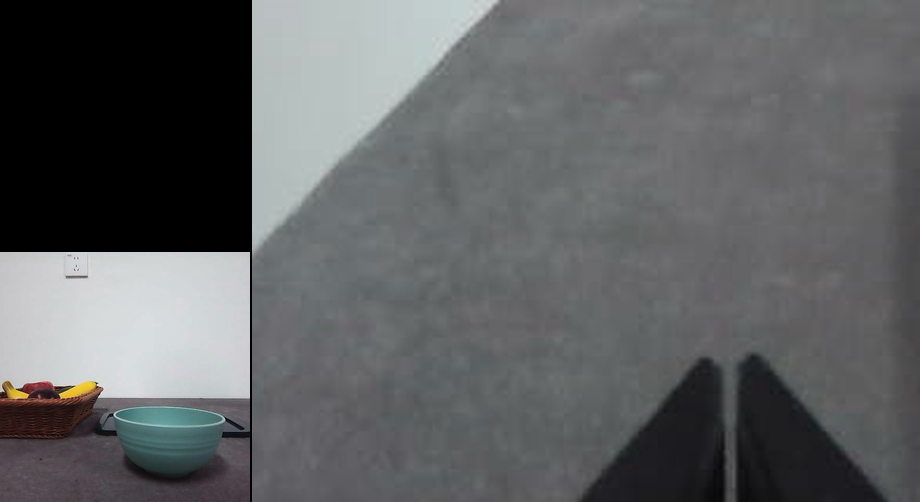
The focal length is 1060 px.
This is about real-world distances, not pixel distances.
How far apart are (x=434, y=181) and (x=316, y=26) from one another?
368 millimetres

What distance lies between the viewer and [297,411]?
0.376m

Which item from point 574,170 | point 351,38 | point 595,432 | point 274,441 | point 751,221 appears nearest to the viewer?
point 595,432

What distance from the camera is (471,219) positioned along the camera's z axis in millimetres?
463

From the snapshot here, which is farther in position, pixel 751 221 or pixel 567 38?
pixel 567 38

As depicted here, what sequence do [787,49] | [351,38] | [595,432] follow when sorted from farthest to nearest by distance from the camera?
[351,38]
[787,49]
[595,432]

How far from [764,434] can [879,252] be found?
300mm

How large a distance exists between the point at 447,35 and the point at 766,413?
0.721 m

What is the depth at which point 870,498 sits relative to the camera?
3.56 inches

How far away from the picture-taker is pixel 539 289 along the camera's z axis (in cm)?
40.9

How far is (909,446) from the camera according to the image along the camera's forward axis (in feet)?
1.003

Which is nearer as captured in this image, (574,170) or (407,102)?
(574,170)

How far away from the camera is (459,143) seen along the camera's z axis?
0.527 m

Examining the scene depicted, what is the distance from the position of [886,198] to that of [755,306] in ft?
0.279

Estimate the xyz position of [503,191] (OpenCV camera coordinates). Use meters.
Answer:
(-0.036, -0.027, 0.478)

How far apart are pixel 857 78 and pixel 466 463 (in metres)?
0.288

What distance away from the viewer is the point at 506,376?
1.210 feet

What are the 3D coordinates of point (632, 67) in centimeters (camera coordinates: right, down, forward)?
(2.5, -10.1, 58.3)

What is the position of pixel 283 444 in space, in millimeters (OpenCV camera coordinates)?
(-94, 60, 363)

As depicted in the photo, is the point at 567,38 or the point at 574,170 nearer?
the point at 574,170

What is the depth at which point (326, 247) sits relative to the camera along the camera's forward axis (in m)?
0.465

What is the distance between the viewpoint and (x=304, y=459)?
355mm

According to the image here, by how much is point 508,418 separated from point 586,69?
28.6cm
